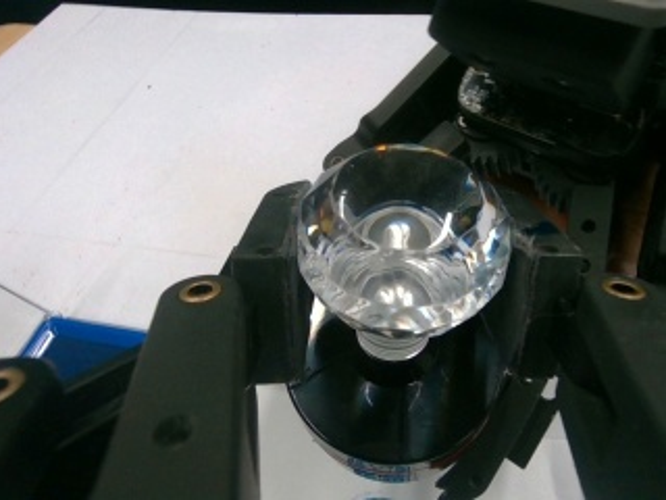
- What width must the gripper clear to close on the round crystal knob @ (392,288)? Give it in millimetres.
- about 38mm
